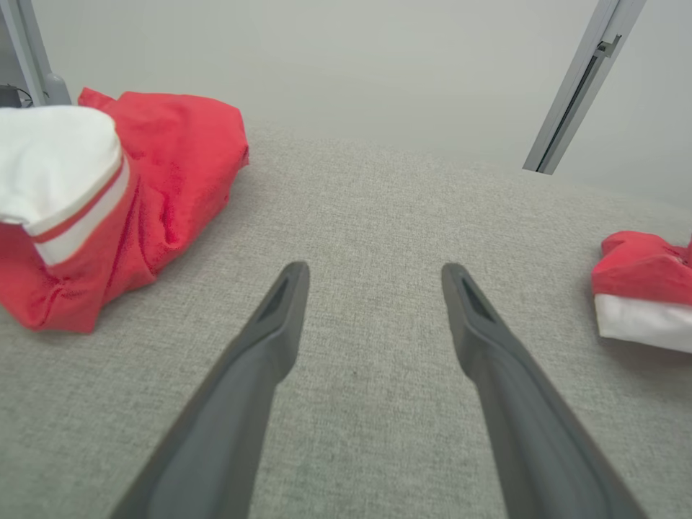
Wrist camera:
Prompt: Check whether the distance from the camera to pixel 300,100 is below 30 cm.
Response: Nope.

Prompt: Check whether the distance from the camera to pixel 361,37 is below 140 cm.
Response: Yep.

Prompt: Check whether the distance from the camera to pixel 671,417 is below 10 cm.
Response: Nope.

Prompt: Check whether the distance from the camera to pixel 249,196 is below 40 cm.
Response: Yep.

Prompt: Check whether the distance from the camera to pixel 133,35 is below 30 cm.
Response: Nope.

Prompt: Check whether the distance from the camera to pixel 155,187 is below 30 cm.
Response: Yep.

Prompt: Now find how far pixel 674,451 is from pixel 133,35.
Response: Approximately 90.2 cm.

